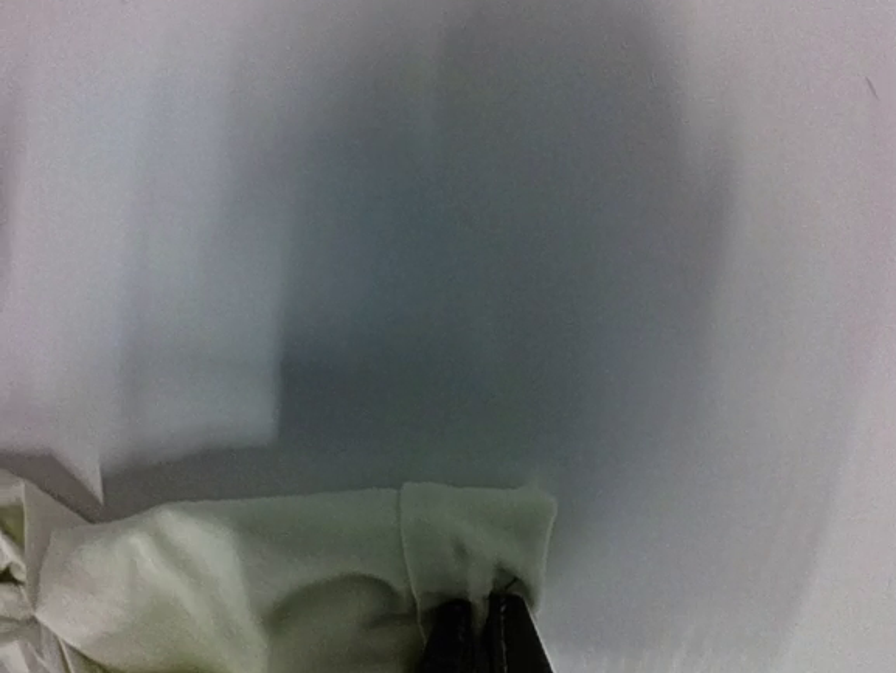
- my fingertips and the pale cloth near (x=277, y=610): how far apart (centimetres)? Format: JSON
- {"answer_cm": 4.0}
